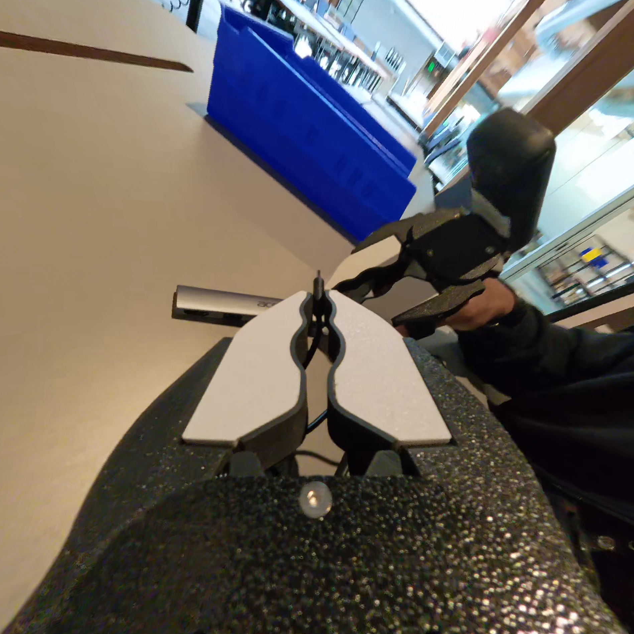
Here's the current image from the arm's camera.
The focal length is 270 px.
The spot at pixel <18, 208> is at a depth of 6.1 in.
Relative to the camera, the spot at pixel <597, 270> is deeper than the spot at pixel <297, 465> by 152.5 in.
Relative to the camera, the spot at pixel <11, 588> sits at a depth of 3.4 in.
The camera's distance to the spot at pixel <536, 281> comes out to 170.3 in.
